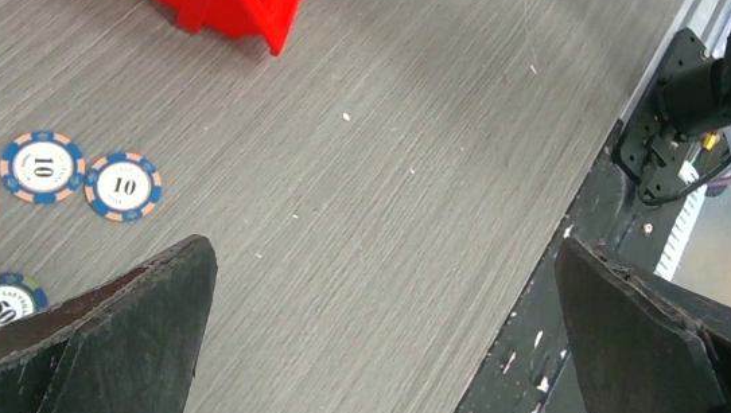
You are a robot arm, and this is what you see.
Depth to the spot at (277, 198), please. I need it in inches.
Answer:
15.0 inches
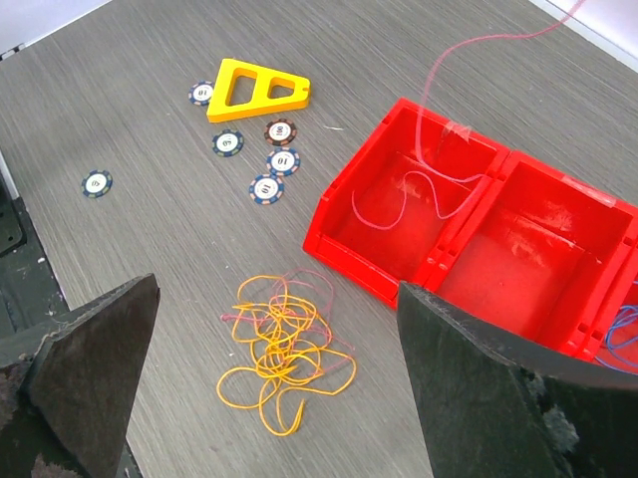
Depth to the spot at (576, 56), please. I need it in inches.
Answer:
22.0 inches
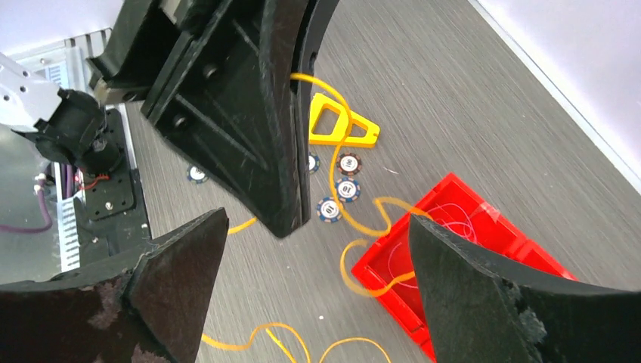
Depth to the spot at (546, 202), please. I need it in inches.
Answer:
19.3 inches
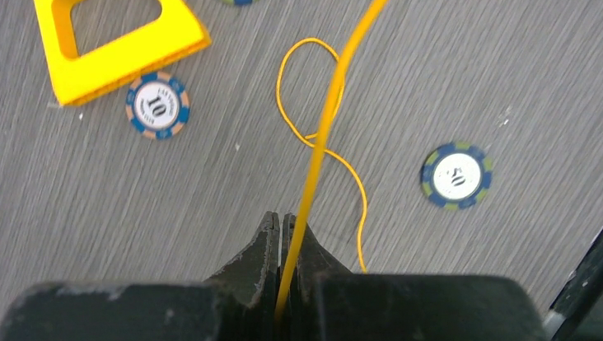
Depth to the spot at (395, 71), please. I need it in inches.
Answer:
8.1 inches
